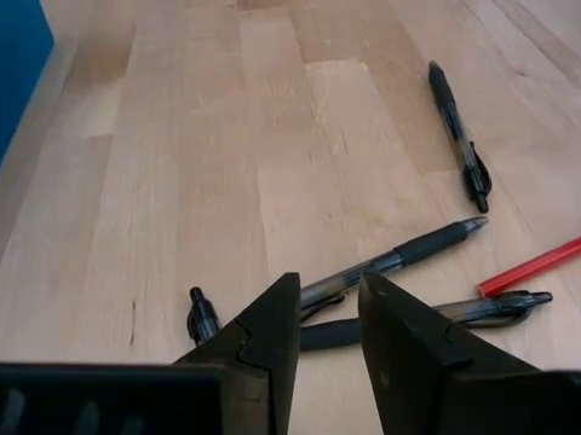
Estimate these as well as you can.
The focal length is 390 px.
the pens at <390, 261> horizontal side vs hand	right
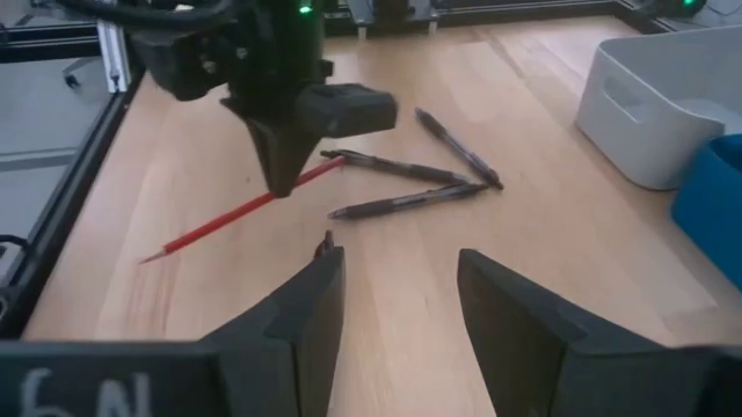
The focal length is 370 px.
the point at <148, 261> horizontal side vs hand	left
